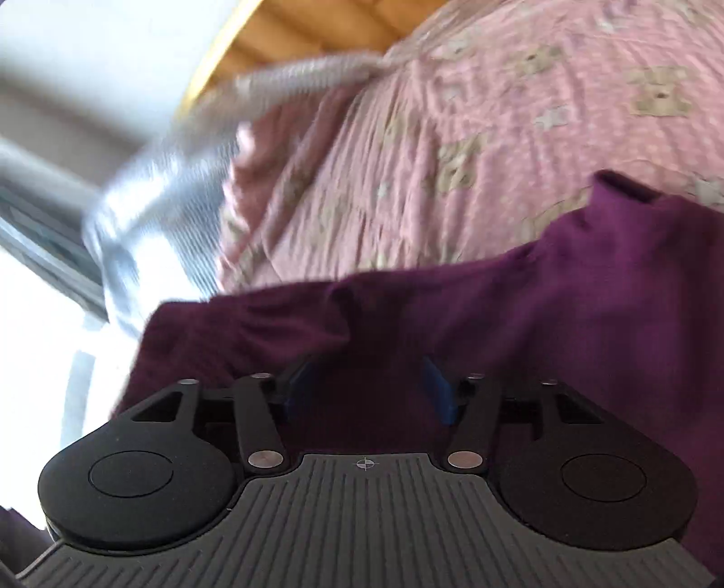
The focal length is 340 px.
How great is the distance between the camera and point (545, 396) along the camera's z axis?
82 mm

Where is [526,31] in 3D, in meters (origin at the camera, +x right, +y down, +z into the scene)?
(0.151, -0.254, 0.226)

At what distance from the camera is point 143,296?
0.708 metres

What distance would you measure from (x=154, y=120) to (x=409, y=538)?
0.804 metres

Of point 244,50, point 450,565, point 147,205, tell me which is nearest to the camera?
point 450,565

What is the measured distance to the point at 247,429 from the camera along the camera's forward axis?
0.224ft

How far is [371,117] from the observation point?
1.197 feet

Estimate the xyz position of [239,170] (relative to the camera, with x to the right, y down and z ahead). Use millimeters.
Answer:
(-181, -174, 428)

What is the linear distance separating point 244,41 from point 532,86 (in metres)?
0.399

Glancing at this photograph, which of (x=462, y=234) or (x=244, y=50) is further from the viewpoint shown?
(x=244, y=50)

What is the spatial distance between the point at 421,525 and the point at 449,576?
1.0cm

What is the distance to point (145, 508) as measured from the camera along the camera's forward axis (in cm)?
4.0

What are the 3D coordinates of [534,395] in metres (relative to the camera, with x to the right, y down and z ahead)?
(0.047, 0.028, 0.084)

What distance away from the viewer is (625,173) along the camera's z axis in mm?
143

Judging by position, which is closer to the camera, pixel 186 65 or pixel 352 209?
pixel 352 209

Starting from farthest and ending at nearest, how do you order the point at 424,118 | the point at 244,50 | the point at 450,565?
1. the point at 244,50
2. the point at 424,118
3. the point at 450,565

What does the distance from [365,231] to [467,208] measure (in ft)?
0.337

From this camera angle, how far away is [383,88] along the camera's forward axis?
1.223 ft

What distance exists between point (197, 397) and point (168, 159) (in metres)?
0.603

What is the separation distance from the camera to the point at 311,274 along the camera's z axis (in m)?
0.333

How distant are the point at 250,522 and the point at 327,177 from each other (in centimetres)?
38.8

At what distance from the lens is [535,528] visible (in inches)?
1.55

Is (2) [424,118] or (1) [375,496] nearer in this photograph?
(1) [375,496]
